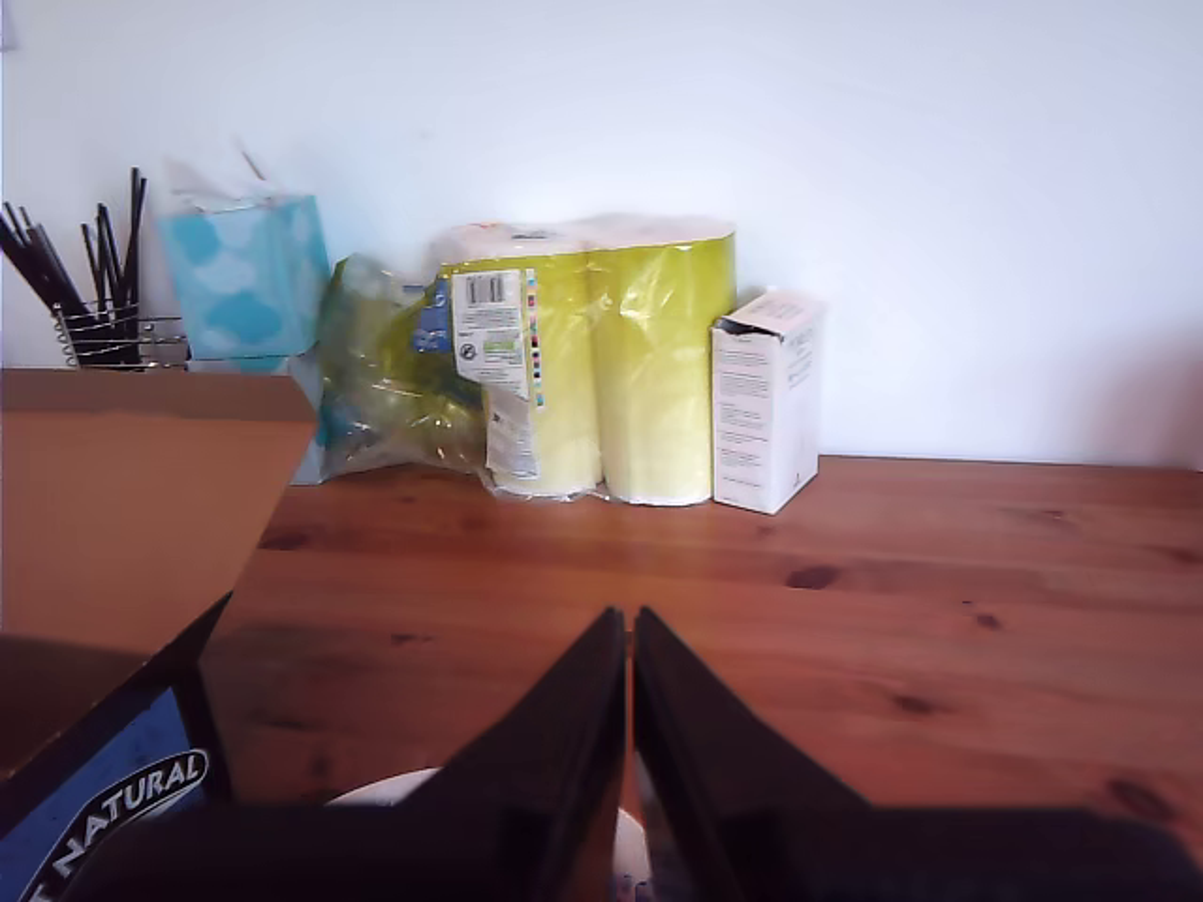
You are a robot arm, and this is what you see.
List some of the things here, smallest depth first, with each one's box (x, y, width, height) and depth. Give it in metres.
cardboard box: [0, 599, 229, 303]; 0.324 m
cardboard box: [0, 370, 314, 286]; 0.447 m
white box: [712, 291, 111, 224]; 0.622 m
yellow paper towel pack: [571, 216, 164, 289]; 0.628 m
yellow paper towel pack: [434, 224, 168, 274]; 0.689 m
blue tissue box: [162, 195, 169, 164]; 0.712 m
clear plastic bag: [318, 256, 167, 223]; 0.768 m
black stick: [0, 220, 56, 94]; 0.781 m
black stick: [98, 203, 24, 116]; 0.801 m
black stick: [30, 226, 60, 97]; 0.802 m
black stick: [120, 167, 27, 171]; 0.817 m
black wire basket: [55, 304, 133, 66]; 0.828 m

